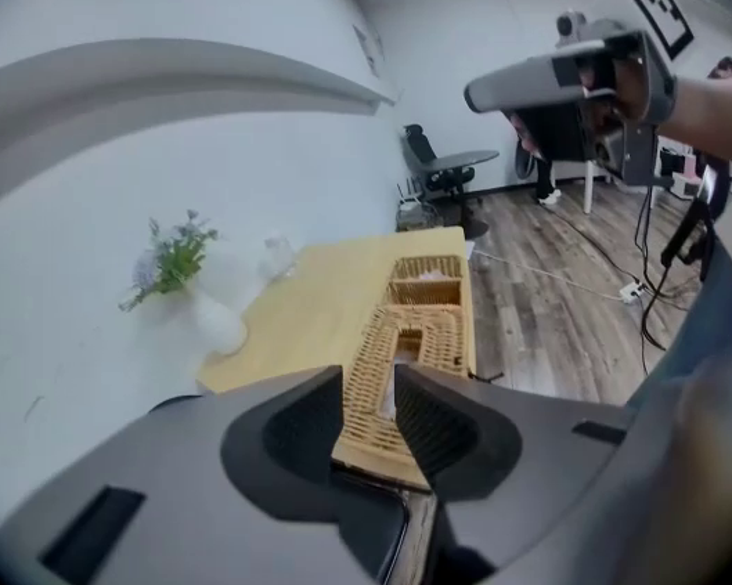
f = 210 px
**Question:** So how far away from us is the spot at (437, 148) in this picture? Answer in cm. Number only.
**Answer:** 221.5

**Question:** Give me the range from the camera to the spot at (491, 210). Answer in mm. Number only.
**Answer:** 2084

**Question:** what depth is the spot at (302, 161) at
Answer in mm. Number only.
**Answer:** 810

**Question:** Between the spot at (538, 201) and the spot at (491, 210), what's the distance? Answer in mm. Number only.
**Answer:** 628

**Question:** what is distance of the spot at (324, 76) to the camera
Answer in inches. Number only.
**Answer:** 29.4

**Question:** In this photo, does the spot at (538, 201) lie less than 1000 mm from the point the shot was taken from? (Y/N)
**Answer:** N.

